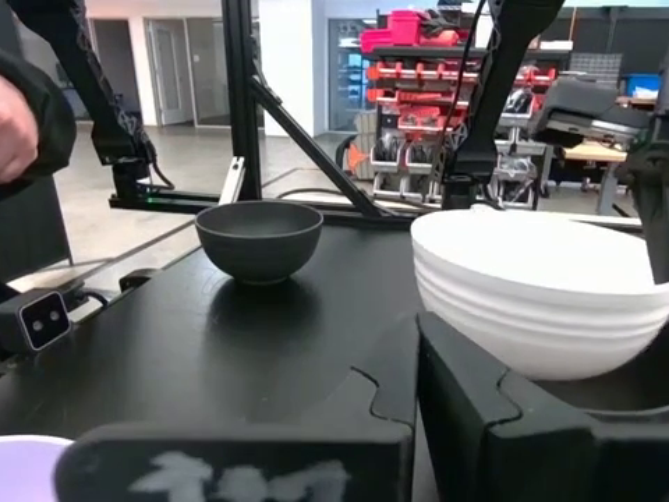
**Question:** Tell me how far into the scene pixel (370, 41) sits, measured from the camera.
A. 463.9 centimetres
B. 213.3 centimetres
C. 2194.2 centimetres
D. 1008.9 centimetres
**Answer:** B.

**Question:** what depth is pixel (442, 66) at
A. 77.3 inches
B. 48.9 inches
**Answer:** A.

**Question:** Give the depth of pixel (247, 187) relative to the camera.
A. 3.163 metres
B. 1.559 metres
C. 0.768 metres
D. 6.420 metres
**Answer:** C.

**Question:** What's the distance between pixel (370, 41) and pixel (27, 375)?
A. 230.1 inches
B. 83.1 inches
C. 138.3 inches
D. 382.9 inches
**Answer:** B.

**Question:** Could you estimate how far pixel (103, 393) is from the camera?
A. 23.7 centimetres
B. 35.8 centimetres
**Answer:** B.

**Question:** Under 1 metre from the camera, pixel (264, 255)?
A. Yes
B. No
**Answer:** A.

